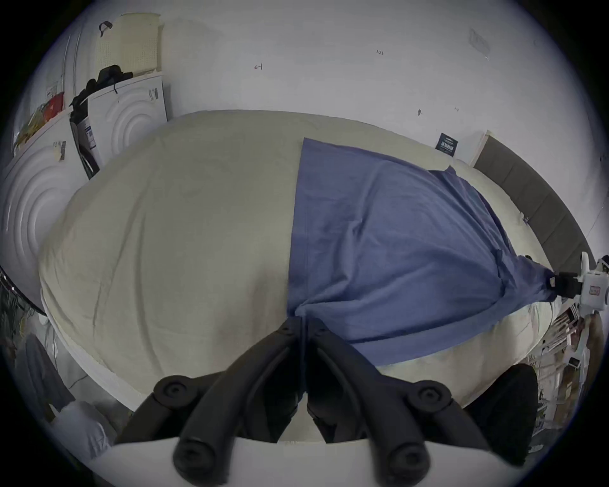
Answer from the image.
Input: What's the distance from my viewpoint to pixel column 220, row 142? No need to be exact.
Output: 16 inches
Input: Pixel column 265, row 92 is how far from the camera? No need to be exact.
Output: 30 inches
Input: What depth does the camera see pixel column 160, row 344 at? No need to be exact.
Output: 5 inches
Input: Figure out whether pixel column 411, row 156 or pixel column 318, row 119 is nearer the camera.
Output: pixel column 411, row 156
